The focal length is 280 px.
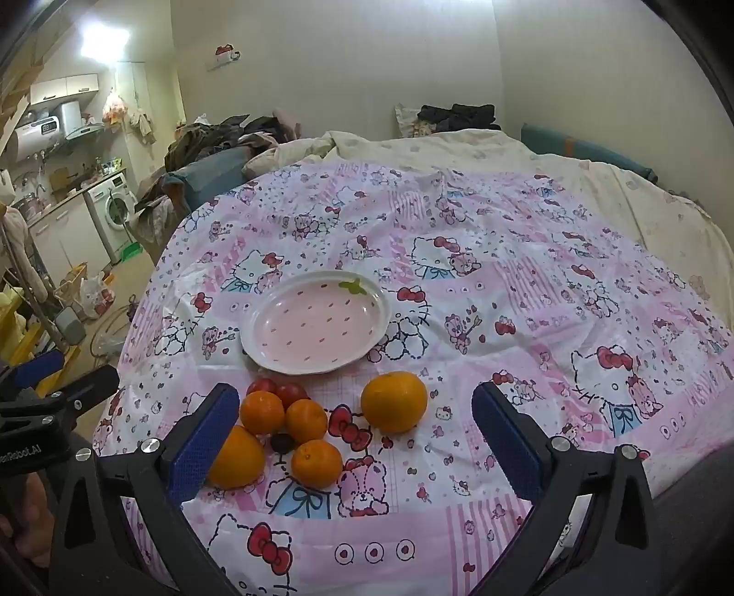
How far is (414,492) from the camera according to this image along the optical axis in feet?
0.613

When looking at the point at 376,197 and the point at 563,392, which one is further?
the point at 376,197

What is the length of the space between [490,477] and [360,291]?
0.967 feet

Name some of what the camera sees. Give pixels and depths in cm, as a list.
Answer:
- dark small fruit [281,443]: 24.2 cm
- beige duvet [458,146]: 110.4 cm
- empty pink strawberry-print plate [317,331]: 37.3 cm

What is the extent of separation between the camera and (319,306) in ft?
1.355

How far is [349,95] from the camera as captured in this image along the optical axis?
4.356ft

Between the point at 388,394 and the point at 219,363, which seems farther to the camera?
the point at 219,363

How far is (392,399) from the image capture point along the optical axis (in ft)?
0.771

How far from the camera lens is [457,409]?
9.88 inches

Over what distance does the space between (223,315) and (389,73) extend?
66.21 inches

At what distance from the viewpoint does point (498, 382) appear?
266 millimetres

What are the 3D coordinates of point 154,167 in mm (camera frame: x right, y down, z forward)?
(-2249, -1544, 2301)

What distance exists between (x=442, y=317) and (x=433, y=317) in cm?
1.1

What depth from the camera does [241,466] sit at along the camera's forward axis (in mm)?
199

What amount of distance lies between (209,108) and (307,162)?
1112 mm

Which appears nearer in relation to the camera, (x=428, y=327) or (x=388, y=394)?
(x=388, y=394)

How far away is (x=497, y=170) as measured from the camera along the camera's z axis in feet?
2.870

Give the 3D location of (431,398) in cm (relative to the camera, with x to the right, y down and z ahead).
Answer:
(7.7, 9.3, 26.7)
